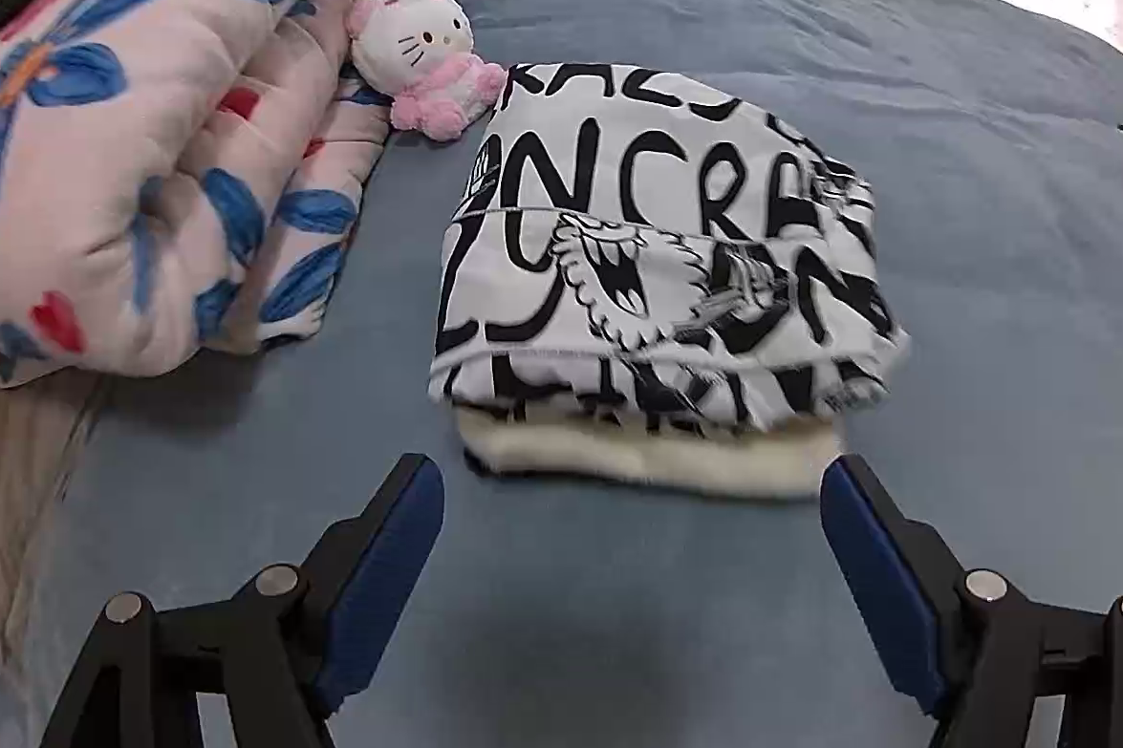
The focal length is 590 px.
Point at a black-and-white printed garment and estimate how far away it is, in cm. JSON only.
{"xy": [657, 255], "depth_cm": 35.1}
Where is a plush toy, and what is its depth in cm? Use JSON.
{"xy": [413, 39], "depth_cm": 59.0}
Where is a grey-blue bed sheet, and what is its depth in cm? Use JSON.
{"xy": [625, 695], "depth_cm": 32.8}
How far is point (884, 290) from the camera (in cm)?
50.0
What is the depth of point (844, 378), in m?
0.315
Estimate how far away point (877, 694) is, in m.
0.310
